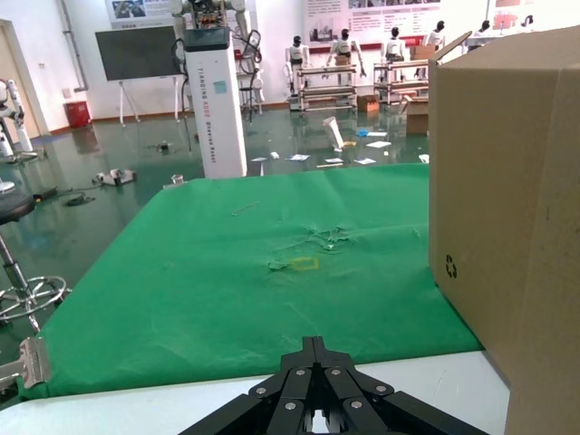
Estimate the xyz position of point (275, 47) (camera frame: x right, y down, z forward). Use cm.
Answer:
(-20.0, -269.8, 568.0)

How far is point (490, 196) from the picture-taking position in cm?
29.1

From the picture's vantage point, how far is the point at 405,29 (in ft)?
17.977

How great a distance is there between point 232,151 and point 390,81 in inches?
140.68

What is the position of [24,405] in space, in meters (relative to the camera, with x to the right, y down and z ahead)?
(-0.249, 0.179, 0.333)

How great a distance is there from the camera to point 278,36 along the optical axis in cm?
559.8

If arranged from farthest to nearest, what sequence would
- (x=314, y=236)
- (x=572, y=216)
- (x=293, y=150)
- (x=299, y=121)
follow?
(x=299, y=121)
(x=293, y=150)
(x=314, y=236)
(x=572, y=216)

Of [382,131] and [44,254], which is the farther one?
[382,131]

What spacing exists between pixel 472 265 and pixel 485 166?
0.100 metres

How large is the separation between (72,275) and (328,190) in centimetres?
179.5

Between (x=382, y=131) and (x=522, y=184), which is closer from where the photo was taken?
(x=522, y=184)

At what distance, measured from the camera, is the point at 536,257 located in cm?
20.2

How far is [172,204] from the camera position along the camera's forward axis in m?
0.760

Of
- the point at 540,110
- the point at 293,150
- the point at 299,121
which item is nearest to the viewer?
the point at 540,110

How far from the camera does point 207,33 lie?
244.8cm

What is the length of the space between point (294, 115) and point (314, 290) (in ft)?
17.721

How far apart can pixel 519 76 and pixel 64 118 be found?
6.835 m

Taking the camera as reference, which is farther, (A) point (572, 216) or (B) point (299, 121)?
(B) point (299, 121)

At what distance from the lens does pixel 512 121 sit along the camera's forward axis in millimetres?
249

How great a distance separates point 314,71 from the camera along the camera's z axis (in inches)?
212.50

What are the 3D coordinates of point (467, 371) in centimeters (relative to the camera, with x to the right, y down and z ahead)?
(16.8, 14.5, 32.8)

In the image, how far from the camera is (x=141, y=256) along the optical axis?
568mm

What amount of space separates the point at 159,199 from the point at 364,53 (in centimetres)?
561.9
